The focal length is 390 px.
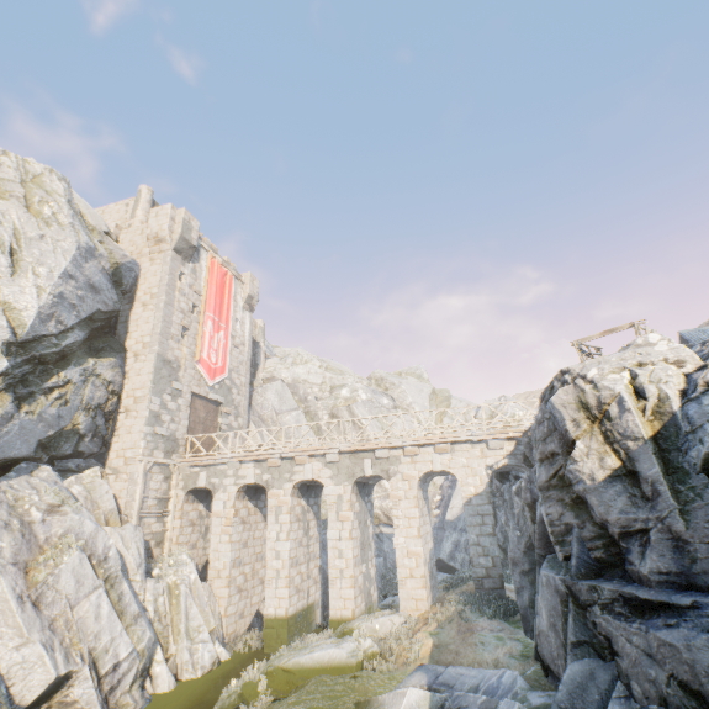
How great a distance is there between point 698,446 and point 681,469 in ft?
2.14

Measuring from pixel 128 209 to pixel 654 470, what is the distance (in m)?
33.8

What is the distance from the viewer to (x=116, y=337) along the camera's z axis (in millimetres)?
22012

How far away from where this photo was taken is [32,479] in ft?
46.4

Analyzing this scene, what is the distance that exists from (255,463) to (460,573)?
42.0 feet

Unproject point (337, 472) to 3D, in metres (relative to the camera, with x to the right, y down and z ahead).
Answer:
(-0.80, 5.52, 18.35)

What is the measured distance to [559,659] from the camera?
29.1ft

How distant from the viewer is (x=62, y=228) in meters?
17.1

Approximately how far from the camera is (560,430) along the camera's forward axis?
9.38m

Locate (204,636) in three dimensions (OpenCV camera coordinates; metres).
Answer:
(-6.00, 11.27, 15.81)

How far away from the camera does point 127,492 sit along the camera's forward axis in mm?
18402

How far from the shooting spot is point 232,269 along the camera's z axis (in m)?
29.0

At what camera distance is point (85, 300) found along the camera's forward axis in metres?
17.6

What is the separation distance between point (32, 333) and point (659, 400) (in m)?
18.5

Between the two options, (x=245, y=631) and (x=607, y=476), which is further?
(x=245, y=631)

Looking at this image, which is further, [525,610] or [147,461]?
[147,461]

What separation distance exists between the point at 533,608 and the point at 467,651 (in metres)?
2.28

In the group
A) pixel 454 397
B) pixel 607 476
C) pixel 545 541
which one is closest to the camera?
pixel 607 476

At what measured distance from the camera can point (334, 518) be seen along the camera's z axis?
58.1 ft

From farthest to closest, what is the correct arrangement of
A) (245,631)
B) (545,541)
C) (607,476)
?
(245,631) > (545,541) > (607,476)

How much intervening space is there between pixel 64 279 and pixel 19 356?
3.80 meters

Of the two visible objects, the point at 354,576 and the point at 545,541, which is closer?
the point at 545,541

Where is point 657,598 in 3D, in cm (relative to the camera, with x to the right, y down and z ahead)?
(503, 406, 654)
